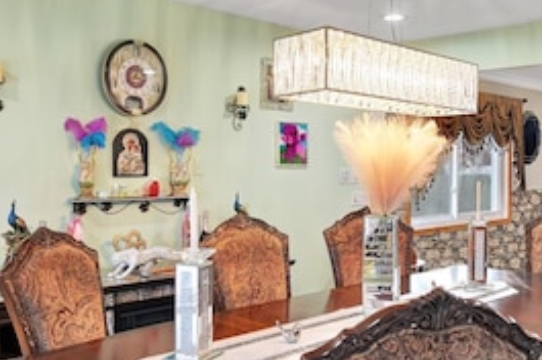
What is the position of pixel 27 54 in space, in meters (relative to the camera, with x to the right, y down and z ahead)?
(-1.25, -0.64, 3.55)

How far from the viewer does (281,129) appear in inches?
187

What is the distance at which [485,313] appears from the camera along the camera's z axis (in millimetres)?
1195

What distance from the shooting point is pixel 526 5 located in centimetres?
408

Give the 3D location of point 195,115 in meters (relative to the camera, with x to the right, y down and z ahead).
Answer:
(-0.47, -0.40, 4.27)

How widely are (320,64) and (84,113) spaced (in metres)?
1.78

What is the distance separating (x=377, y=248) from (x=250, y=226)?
77cm

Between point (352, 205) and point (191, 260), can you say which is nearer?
point (191, 260)

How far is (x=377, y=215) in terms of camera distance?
2.55 m

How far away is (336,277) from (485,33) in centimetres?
243

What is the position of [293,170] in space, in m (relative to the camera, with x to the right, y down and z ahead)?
(0.18, -0.06, 4.83)

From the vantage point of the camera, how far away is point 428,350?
1.17 metres

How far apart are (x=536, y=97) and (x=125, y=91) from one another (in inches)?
191

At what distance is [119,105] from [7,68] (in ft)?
2.05

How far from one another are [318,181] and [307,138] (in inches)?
13.4

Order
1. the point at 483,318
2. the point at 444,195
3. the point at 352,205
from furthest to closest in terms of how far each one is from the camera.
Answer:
the point at 444,195
the point at 352,205
the point at 483,318

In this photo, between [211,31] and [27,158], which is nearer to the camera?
[27,158]

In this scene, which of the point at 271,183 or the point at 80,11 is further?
the point at 271,183

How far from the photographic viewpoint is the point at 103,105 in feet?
12.6

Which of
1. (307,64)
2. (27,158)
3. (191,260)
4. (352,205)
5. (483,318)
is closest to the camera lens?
(483,318)

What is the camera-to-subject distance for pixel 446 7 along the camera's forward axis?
4.17m

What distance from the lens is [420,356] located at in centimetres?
116

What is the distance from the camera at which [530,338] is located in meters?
1.22
